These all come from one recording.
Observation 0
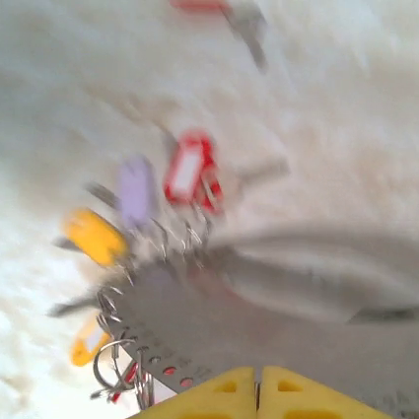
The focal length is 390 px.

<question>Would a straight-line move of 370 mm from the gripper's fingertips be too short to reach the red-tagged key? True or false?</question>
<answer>False.</answer>
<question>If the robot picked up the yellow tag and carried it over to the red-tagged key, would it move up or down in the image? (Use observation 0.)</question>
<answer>Up.</answer>
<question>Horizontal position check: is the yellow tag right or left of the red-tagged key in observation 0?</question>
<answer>Left.</answer>
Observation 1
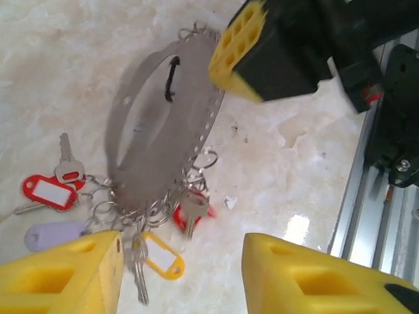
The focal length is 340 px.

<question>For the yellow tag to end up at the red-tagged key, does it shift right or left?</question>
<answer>Left.</answer>
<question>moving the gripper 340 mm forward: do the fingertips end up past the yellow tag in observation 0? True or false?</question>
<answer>True.</answer>
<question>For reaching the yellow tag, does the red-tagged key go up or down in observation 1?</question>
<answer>Down.</answer>
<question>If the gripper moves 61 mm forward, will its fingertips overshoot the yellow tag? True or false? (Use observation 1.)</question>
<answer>False.</answer>
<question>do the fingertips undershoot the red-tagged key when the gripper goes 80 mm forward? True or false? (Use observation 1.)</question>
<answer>True.</answer>
